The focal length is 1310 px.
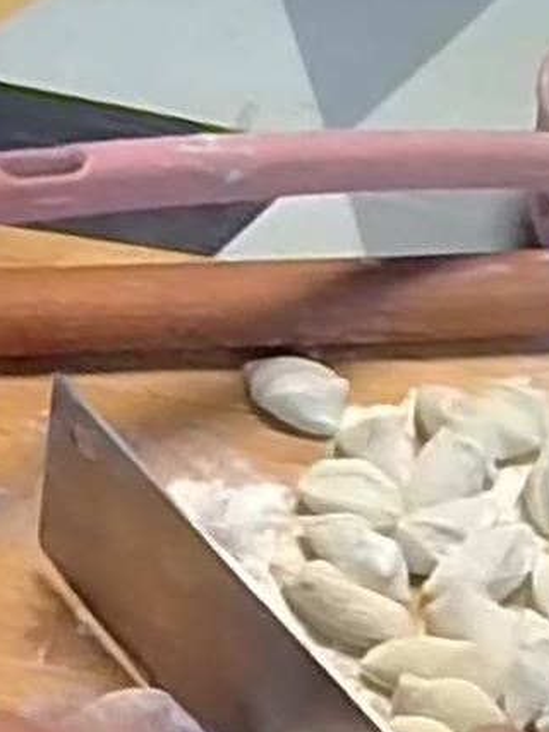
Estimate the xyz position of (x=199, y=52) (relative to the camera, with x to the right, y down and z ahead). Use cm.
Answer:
(-3.6, -14.6, 62.5)

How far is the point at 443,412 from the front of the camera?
45.1 cm

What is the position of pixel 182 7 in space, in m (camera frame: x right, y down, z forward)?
(-0.045, -0.173, 0.646)

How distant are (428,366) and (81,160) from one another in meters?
0.17

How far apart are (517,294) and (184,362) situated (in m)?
0.12

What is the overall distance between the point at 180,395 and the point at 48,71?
219 mm

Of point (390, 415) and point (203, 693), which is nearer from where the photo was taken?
point (203, 693)

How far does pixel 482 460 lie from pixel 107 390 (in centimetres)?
13.0

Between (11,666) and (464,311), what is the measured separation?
0.679 ft

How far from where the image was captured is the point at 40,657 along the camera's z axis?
0.40m

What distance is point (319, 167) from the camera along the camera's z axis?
1.365 ft

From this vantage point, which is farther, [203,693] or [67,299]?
[67,299]

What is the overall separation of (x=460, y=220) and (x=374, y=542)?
0.21m

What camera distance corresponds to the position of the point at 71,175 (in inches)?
14.43

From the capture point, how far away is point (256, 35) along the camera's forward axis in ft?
2.09

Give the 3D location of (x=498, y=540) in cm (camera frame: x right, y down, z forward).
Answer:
(7.0, 5.5, 41.9)

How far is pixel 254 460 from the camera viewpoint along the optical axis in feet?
1.48

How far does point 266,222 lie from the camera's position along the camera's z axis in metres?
0.56

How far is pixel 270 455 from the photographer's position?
1.483 feet

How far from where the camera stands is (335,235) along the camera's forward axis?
564 millimetres
